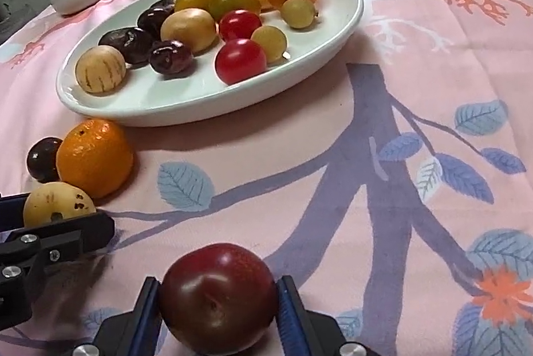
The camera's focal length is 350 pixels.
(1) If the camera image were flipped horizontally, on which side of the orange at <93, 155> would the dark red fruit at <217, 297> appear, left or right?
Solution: left
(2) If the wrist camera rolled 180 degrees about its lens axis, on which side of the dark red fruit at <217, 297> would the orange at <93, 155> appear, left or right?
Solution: right
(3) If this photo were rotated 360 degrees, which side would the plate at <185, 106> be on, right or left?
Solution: left
